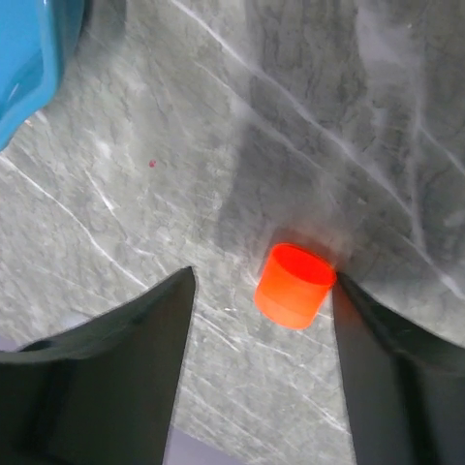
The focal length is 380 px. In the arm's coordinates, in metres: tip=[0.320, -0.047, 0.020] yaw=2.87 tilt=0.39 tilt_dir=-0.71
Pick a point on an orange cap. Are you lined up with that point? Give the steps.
Orange cap: at (294, 283)
Spot straight below the gripper: (263, 280)
Offset right in the picture: about 0.015 m
Offset up in the picture: about 0.010 m
Picture right, in the arm's axes = (cos(yaw), sin(yaw)) = (cos(2.87), sin(2.87)) = (-0.963, 0.268)
Picture up, in the arm's axes = (-sin(yaw), cos(yaw)) = (-0.268, -0.963)
Move = offset right * picture right + offset up * picture up = 0.015 * (-0.963, 0.268) + 0.010 * (-0.268, -0.963) = (-0.017, -0.006) m
Target = tip + move = (0.320, -0.047) + (-0.017, -0.006) = (0.303, -0.053) m
Length of the move = sqrt((-0.017)^2 + (-0.006)^2) = 0.018 m
Lined up (within 0.02 m)? 0.018 < 0.02, so yes
